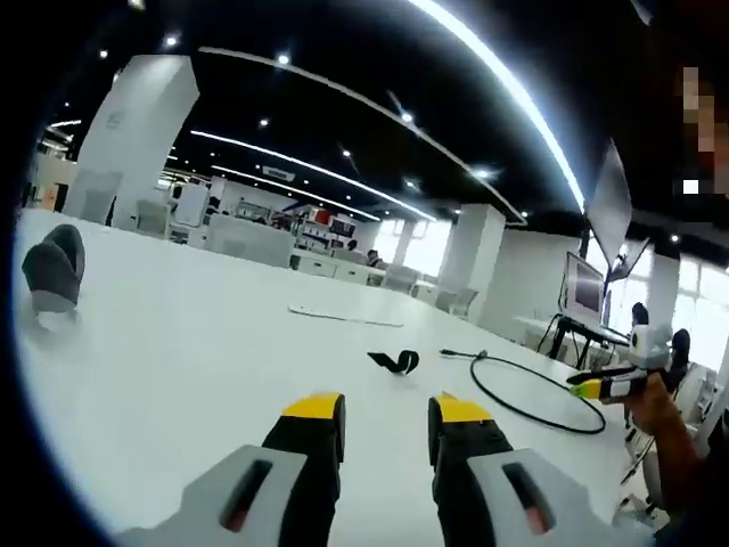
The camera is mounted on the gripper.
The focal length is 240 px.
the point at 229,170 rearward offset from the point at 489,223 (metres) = 0.7
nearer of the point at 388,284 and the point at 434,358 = point at 434,358
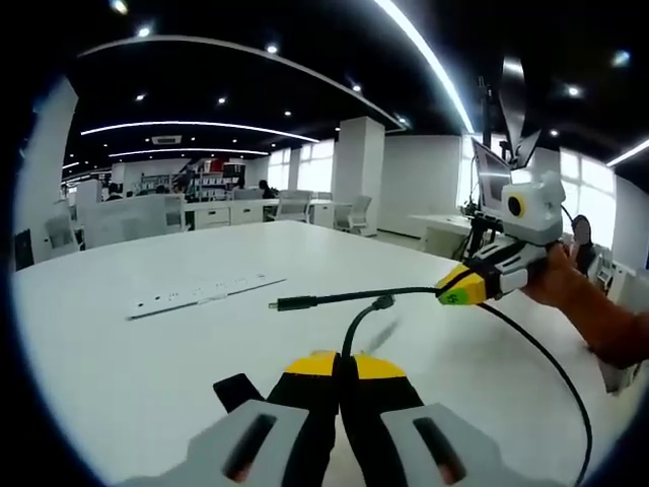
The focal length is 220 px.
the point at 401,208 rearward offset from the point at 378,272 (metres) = 4.4
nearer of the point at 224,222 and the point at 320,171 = point at 224,222
